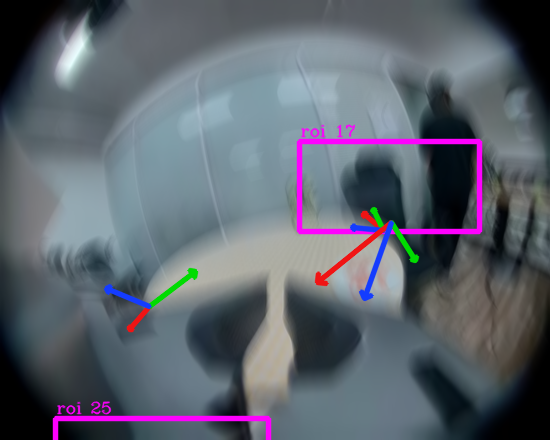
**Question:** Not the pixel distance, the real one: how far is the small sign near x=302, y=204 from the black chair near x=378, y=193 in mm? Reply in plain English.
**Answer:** Roughly 633 millimetres in a straight line.

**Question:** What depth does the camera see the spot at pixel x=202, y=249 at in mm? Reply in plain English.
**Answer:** The camera is 720 millimetres from the spot at pixel x=202, y=249.

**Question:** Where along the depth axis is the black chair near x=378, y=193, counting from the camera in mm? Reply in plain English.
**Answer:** I'd estimate 835 millimetres.

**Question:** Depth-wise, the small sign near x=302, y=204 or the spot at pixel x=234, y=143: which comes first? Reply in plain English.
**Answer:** I'd say the small sign near x=302, y=204.

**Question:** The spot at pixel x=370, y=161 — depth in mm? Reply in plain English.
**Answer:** The depth is 804 millimetres.

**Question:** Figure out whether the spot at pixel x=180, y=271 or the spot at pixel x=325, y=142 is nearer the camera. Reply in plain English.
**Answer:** The spot at pixel x=180, y=271 is the nearer one.

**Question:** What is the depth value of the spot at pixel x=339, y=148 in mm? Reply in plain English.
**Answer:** The camera is 986 millimetres from the spot at pixel x=339, y=148.

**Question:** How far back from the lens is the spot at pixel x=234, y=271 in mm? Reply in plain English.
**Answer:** It's roughly 414 millimetres from the lens.

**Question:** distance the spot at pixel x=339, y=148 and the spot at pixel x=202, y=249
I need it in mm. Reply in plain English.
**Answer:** I'd say 1305 millimetres.

